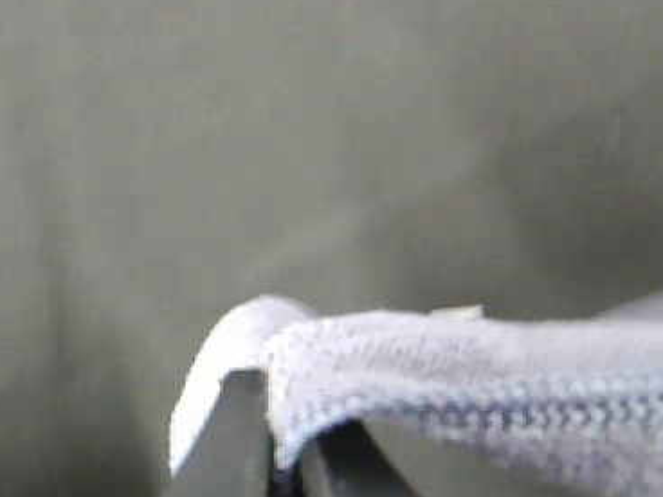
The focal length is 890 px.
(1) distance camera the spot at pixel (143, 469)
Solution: 50.5 cm
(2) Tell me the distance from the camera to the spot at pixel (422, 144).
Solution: 52.7 cm
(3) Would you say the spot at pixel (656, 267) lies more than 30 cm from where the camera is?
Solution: yep
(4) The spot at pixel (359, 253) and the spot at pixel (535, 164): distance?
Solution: 11.0 cm
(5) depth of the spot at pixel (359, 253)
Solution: 51.4 cm
